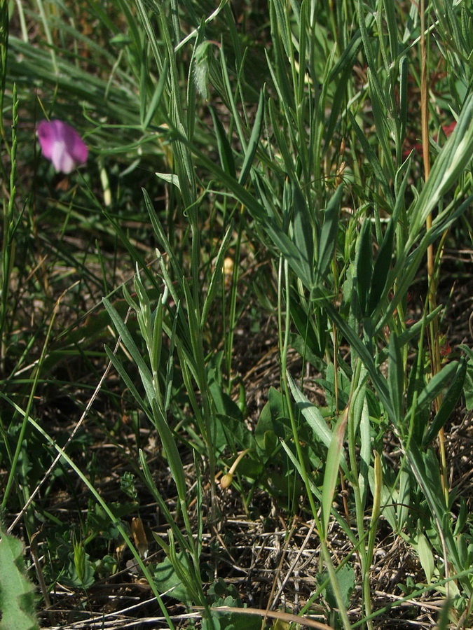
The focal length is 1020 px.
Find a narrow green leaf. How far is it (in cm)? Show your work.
Pixel: (332, 471)
Edge pixels: (322, 538), (346, 409)
Size in pixels = √((346 - 322)² + (538 - 409)²) = 131 px
Actual size ≈ 3.8 cm
Depth = focal length × actual size / size in pixels = 1020 × 3.8 / 131 = 29.6 cm
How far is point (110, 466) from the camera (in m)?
0.428
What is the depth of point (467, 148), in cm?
27.5
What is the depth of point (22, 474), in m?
0.389
